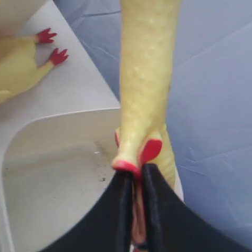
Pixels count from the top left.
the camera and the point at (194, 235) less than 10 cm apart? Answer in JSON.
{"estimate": true}
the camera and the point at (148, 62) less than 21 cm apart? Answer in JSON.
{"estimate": true}
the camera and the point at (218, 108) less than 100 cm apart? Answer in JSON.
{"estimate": true}
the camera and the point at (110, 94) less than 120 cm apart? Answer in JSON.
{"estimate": true}
